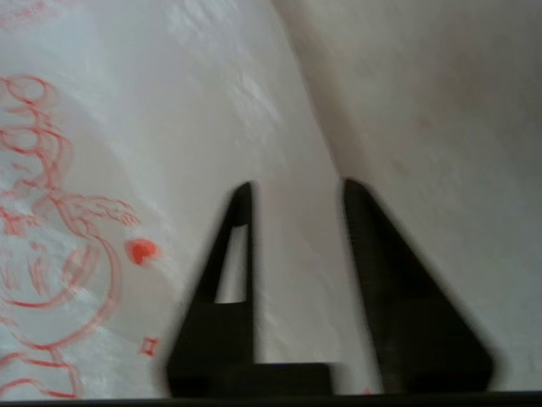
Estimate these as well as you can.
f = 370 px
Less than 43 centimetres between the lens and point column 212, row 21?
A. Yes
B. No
A
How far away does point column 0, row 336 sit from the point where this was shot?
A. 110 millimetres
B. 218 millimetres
B
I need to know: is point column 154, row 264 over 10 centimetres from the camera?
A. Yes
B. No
A
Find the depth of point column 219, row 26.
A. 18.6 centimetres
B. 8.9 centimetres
A
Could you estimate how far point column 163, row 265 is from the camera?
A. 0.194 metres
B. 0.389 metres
A
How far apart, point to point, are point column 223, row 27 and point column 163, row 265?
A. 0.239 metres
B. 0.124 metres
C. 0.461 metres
B
